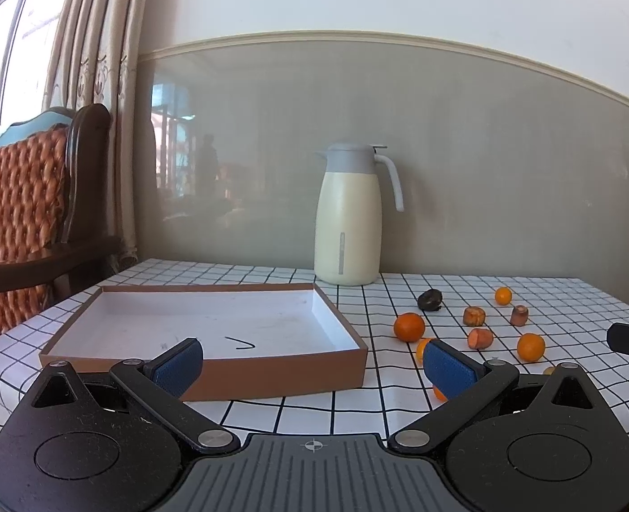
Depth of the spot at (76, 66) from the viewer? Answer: About 63.6 centimetres
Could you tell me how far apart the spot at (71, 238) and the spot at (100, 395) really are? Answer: About 72.3 centimetres
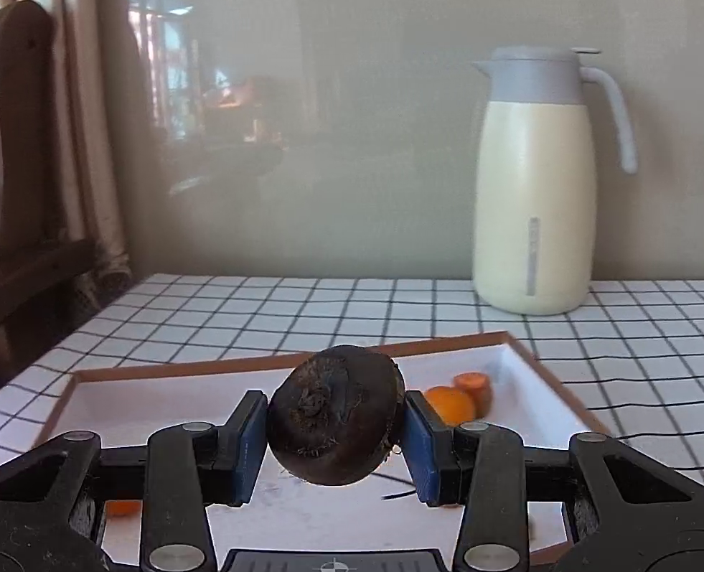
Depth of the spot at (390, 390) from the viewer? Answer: About 13.6 centimetres
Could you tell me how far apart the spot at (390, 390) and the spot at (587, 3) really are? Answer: About 61.0 centimetres
